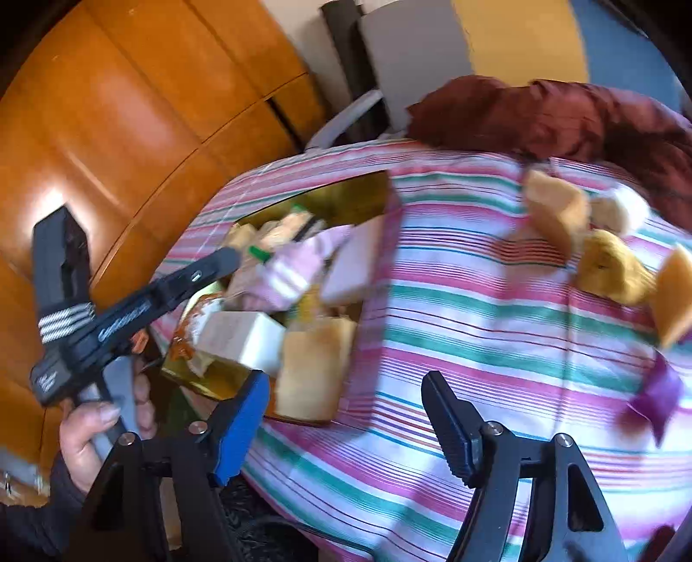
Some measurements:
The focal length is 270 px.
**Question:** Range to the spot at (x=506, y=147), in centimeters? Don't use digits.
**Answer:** Twenty-six centimetres.

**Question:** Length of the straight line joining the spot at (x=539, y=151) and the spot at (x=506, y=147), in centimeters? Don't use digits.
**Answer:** Five centimetres.

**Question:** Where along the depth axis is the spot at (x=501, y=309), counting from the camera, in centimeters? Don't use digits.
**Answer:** Nineteen centimetres.

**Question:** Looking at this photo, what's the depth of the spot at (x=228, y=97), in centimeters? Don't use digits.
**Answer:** Seventy-seven centimetres.

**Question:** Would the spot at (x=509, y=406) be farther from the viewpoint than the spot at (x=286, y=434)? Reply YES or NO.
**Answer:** NO.

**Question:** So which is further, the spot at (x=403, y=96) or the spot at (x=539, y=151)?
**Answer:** The spot at (x=403, y=96).

